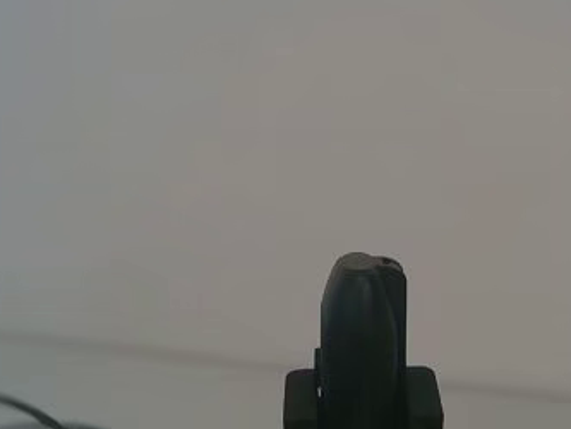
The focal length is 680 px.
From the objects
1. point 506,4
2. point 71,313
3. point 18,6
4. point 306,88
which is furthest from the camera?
point 71,313

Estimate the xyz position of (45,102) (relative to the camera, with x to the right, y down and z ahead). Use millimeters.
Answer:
(-221, -103, 649)

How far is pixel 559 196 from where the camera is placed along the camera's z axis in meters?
0.509

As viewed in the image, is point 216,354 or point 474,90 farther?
point 216,354

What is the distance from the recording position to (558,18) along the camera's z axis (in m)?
0.470

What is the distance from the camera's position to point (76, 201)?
2.212 feet

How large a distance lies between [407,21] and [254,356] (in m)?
0.343

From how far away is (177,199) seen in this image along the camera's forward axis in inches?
24.87

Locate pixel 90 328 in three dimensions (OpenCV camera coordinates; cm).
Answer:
(-20.7, 12.2, 72.7)

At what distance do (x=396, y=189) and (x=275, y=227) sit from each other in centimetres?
11.8

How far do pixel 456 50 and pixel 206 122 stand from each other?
220mm

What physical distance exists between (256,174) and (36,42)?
0.234 m

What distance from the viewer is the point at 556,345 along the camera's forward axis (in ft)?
1.803

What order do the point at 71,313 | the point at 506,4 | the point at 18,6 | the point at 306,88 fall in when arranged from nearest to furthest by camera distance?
the point at 506,4 < the point at 306,88 < the point at 18,6 < the point at 71,313

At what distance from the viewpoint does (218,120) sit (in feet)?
1.940

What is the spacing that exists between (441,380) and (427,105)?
248mm

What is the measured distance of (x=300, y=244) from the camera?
1.976 feet

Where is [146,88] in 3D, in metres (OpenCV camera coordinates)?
(-0.120, -0.109, 0.606)

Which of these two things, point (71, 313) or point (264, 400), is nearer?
point (264, 400)

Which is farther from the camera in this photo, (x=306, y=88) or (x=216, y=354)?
(x=216, y=354)

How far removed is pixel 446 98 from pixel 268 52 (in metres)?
0.148

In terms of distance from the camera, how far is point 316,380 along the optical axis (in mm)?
164

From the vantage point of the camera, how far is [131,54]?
60.2cm
